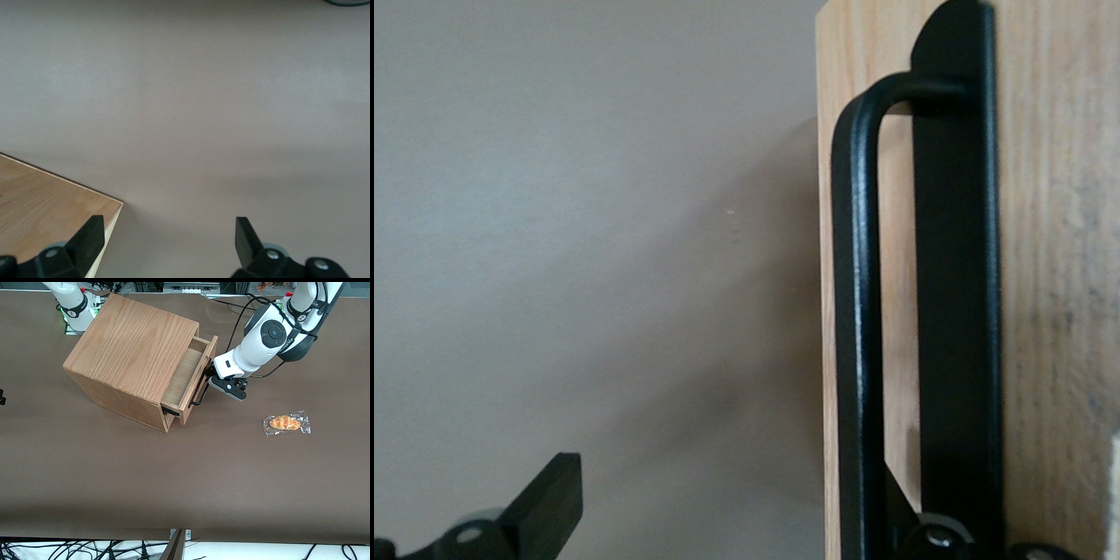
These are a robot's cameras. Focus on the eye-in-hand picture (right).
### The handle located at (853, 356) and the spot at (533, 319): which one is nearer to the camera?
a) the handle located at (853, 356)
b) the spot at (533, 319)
a

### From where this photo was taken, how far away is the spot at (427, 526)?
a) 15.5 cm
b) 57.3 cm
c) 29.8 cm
c

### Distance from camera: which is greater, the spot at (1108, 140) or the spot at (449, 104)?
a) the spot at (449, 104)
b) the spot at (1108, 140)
a

